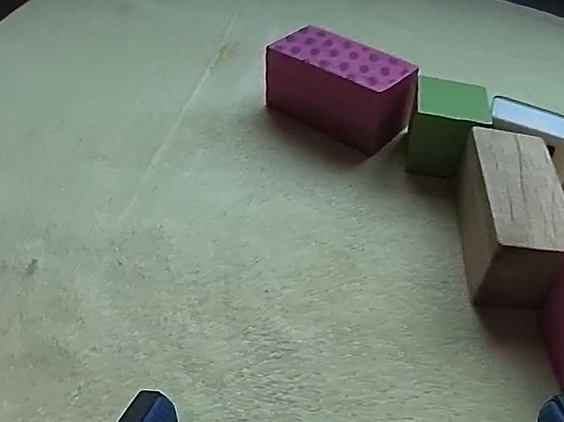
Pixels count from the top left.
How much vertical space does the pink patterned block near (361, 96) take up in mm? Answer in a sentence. I'd say 29 millimetres.
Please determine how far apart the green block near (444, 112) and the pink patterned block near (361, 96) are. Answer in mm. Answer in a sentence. I get 33 millimetres.
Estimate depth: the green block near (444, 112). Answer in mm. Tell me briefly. Depth: 195 millimetres.
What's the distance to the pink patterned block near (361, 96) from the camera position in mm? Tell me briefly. Estimated at 202 millimetres.
